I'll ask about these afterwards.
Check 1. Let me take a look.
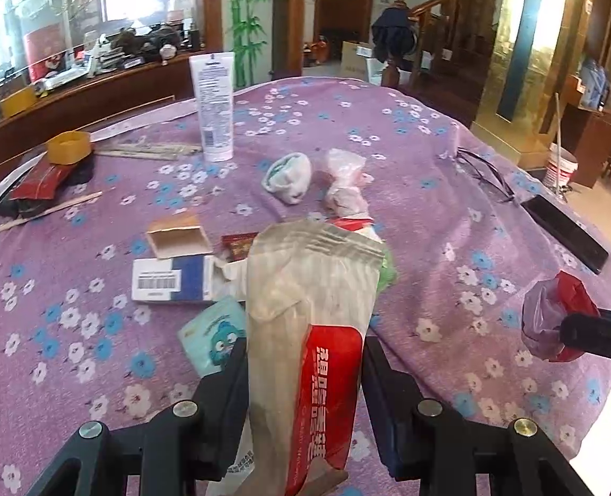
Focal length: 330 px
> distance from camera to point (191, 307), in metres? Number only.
0.27
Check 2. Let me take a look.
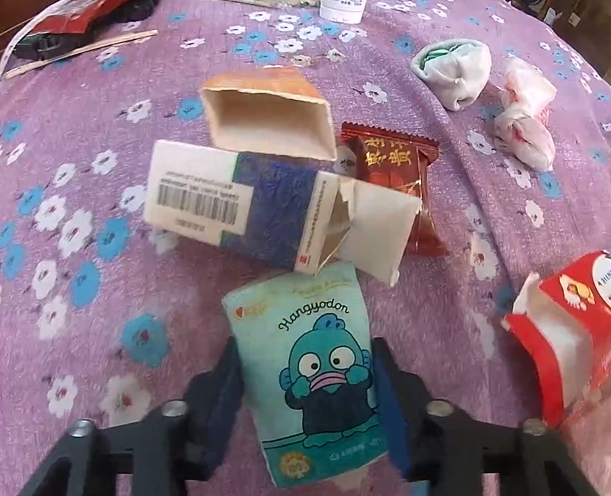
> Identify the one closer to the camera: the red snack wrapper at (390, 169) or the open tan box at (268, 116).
open tan box
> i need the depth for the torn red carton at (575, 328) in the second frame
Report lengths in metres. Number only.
0.11
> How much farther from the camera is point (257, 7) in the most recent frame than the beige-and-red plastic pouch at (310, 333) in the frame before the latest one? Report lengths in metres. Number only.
0.18
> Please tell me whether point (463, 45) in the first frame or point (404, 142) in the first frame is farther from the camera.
point (463, 45) in the first frame
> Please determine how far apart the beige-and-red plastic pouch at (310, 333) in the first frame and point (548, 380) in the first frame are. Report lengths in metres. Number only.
0.27
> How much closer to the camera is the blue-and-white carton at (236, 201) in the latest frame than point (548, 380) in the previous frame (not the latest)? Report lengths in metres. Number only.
0.10
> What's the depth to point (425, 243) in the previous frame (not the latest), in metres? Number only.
0.35
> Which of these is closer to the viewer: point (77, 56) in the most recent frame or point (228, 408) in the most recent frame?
point (228, 408) in the most recent frame
